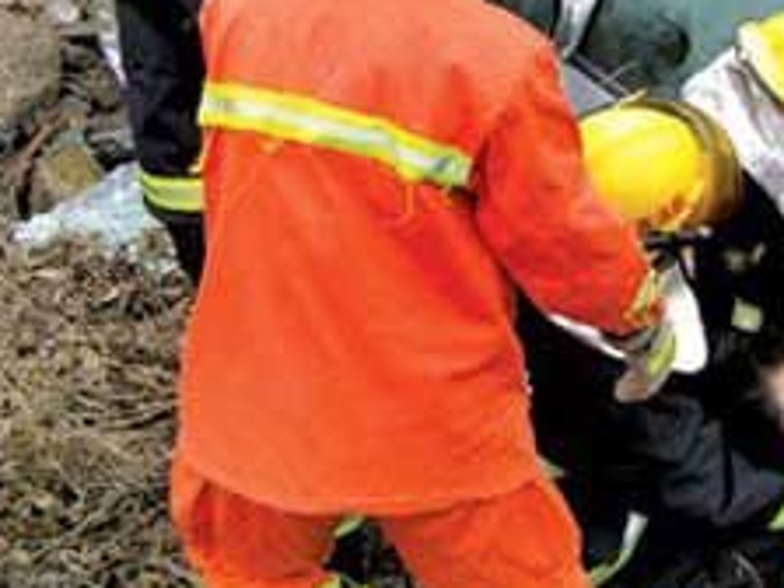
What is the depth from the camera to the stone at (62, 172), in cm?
499.2
